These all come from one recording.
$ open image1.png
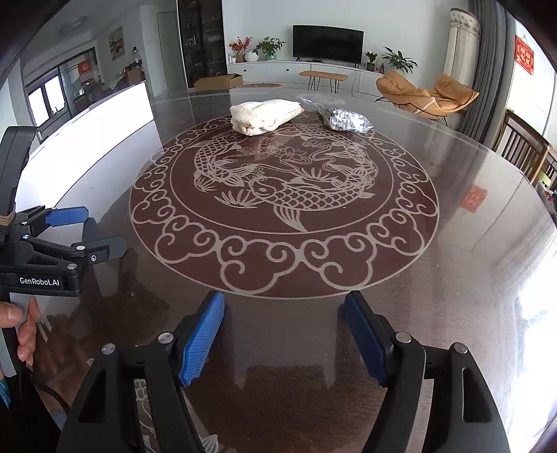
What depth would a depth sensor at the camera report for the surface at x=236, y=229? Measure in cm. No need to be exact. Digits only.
16
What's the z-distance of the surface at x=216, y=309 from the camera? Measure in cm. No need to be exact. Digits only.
10
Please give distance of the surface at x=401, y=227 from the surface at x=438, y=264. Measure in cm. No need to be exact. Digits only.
5
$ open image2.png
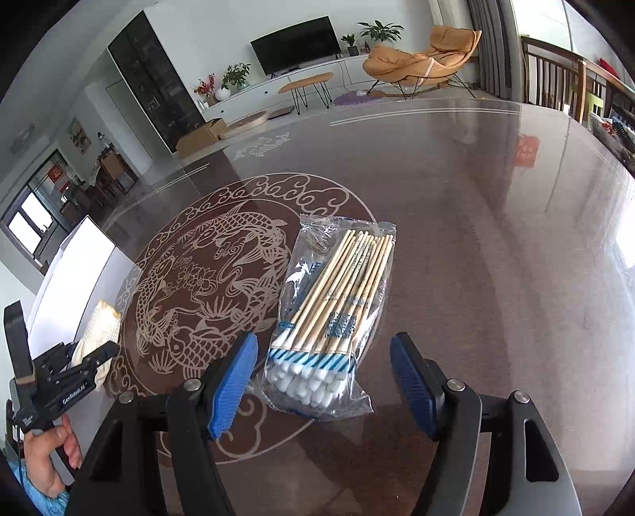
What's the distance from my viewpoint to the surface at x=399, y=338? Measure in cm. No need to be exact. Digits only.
10
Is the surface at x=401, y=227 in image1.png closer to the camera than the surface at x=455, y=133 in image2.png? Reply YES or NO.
YES
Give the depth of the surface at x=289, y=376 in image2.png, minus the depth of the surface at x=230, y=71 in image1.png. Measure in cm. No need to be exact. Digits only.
-220
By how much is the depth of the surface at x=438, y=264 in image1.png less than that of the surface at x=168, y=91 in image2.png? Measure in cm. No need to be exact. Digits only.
189
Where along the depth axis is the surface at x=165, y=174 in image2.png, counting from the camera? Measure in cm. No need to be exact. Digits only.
246
